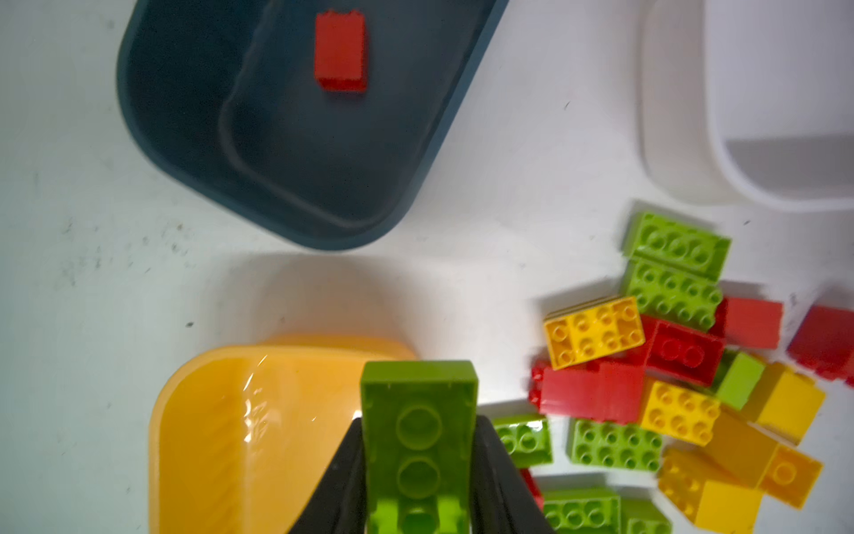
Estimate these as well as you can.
[request] Sliding the green brick at pixel (419, 397) away from the lime-green oblong plastic brick at pixel (603, 443)? Push it right or left, as the camera sees it?
[reply] Left.
[request] After an up-down flip of the picture, where would the red lego at pixel (339, 28) sit relative to the lime-green oblong plastic brick at pixel (603, 443): right or left?
[reply] Left.
